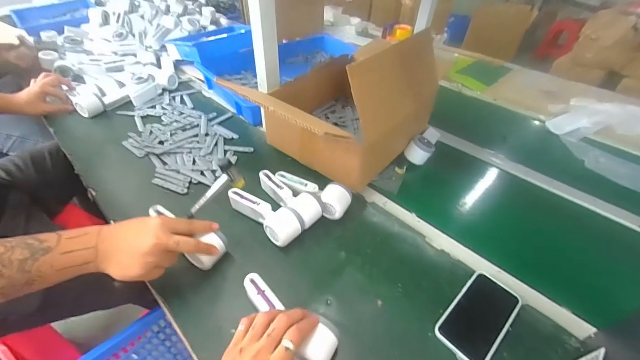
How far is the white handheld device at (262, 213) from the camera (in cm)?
57.0
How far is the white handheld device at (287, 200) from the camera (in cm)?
60.3
